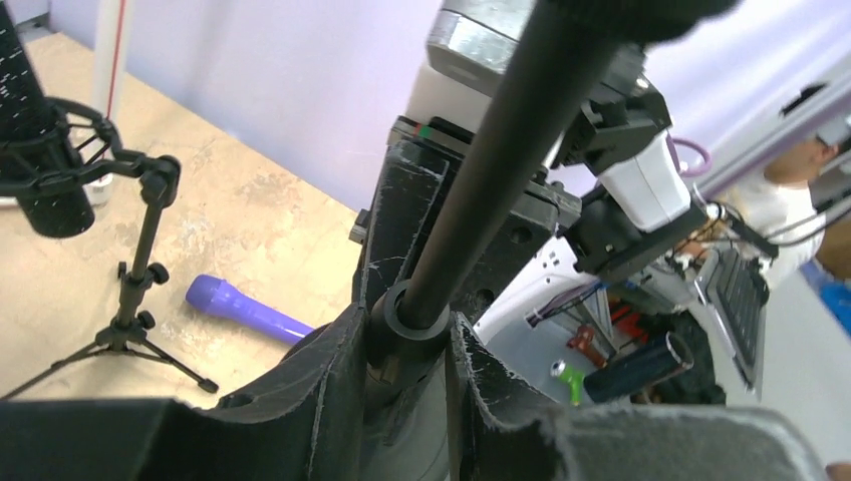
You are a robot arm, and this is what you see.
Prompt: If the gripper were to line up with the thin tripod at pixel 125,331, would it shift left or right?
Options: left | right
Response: left

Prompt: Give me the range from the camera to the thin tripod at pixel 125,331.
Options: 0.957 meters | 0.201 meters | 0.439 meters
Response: 0.439 meters

